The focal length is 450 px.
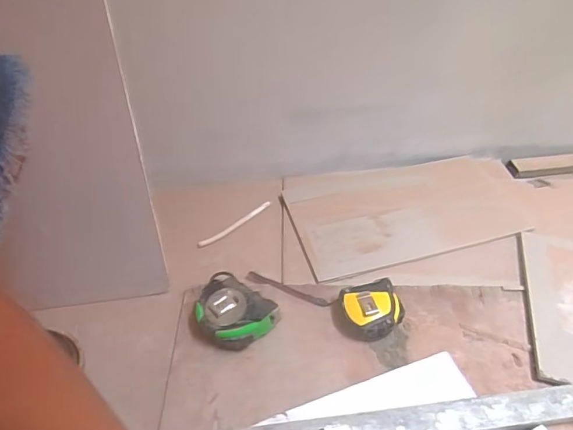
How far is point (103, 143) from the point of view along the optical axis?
1.607 feet

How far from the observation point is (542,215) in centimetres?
72.6

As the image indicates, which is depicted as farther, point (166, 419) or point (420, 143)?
point (420, 143)

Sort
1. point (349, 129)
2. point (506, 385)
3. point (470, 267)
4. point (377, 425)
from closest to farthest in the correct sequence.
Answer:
point (377, 425) → point (506, 385) → point (470, 267) → point (349, 129)

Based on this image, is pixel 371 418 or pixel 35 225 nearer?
pixel 371 418

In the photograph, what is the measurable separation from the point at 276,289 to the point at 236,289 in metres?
0.073

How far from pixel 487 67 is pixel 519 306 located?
34.6cm

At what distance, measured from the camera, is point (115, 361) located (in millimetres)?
556

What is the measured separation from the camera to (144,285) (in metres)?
0.613

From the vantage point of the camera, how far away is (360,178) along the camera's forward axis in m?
0.773

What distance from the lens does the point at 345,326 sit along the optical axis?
0.580m

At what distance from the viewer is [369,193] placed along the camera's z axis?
74.4 cm

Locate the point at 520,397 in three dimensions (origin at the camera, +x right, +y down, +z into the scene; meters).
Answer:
(0.258, 0.201, 0.494)

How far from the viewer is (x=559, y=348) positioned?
550mm

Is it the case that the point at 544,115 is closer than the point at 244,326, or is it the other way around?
the point at 244,326

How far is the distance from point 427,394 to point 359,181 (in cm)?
37.3

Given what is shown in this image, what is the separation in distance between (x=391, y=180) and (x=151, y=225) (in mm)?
412

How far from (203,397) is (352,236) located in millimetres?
312

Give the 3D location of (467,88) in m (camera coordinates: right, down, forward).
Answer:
(0.278, -0.194, 0.689)

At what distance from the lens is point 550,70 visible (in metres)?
0.687

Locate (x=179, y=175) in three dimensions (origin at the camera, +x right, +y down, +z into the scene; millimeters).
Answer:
(-180, -67, 754)

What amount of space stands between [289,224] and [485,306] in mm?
303

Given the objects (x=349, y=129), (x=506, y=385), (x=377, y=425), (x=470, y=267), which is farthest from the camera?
(x=349, y=129)
